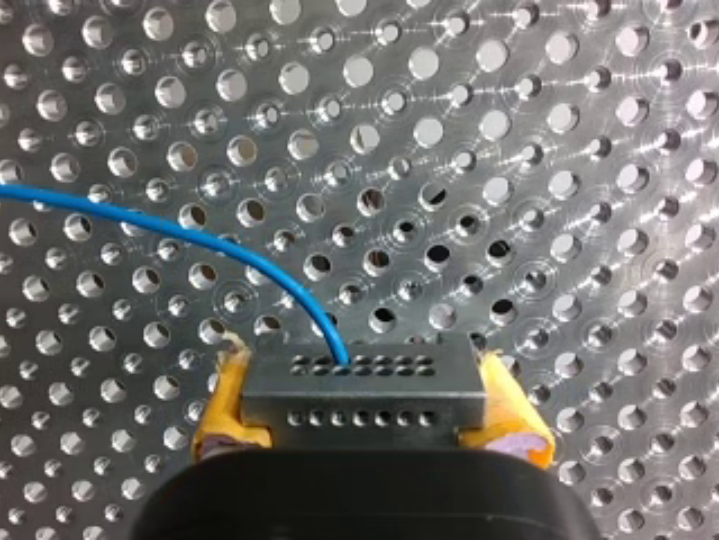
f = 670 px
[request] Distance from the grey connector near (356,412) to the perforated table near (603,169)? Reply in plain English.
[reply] It's about 12.9 cm.
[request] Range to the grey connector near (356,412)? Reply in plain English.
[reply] It's 12.1 cm away.
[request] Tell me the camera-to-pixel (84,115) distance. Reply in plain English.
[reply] 22.0 cm or so.
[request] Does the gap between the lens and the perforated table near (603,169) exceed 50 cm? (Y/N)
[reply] N
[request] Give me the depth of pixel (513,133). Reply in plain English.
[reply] It's about 21.0 cm away.
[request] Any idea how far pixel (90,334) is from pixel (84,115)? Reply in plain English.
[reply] Best guess: 7.5 cm.
